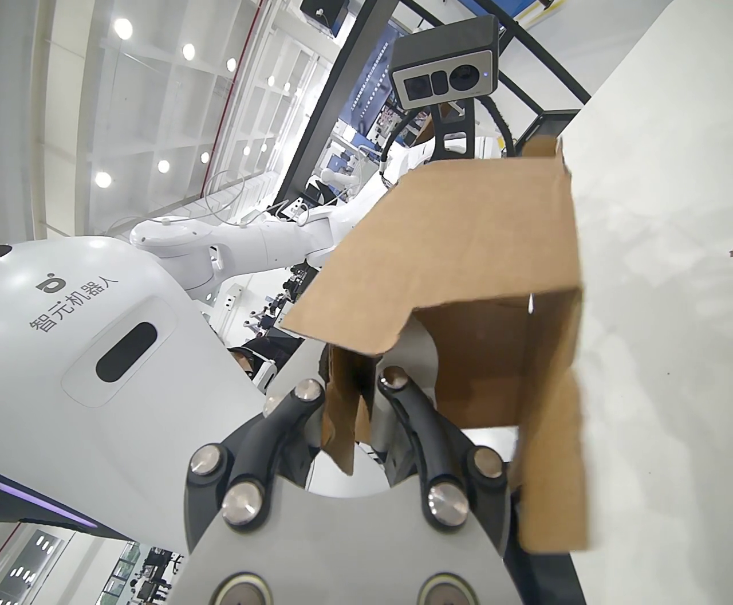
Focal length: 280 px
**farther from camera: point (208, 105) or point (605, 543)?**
Point (208, 105), it's more distant.

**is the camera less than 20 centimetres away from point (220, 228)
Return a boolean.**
false

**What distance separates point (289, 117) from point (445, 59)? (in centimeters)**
They're about 564.8 centimetres apart.

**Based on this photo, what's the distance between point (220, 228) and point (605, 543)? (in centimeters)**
I get 58.6 centimetres.

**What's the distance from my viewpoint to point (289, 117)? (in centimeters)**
It's 471.1 centimetres away.

